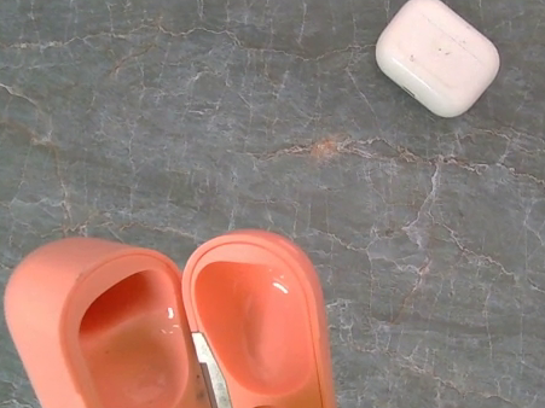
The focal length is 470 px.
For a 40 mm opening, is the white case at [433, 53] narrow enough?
no
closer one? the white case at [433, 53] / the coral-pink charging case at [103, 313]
the coral-pink charging case
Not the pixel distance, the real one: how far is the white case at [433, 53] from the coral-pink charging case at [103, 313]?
210 mm
